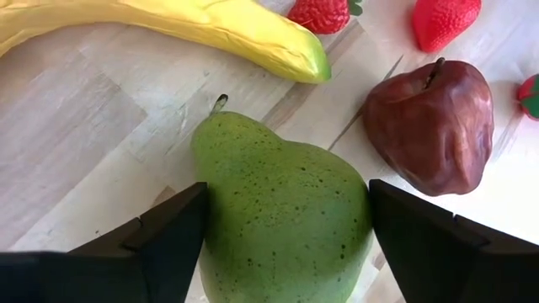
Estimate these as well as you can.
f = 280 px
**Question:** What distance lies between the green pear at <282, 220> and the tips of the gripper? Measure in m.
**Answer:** ~0.023 m

